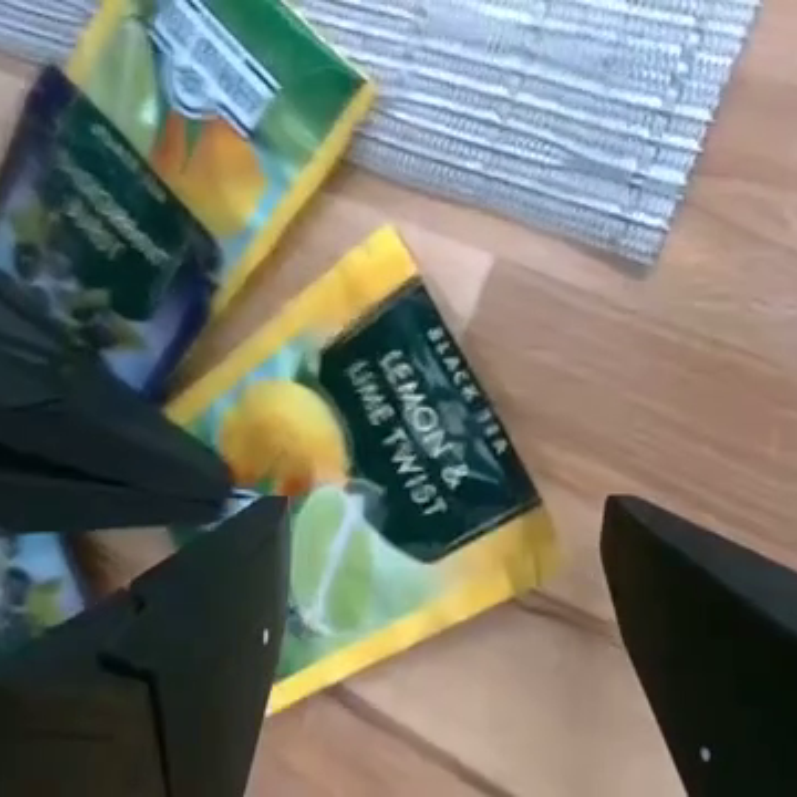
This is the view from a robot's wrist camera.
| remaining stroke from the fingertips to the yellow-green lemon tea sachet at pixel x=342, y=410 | 2.6 centimeters |
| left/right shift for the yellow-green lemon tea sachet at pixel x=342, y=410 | 1.9 centimeters to the left |
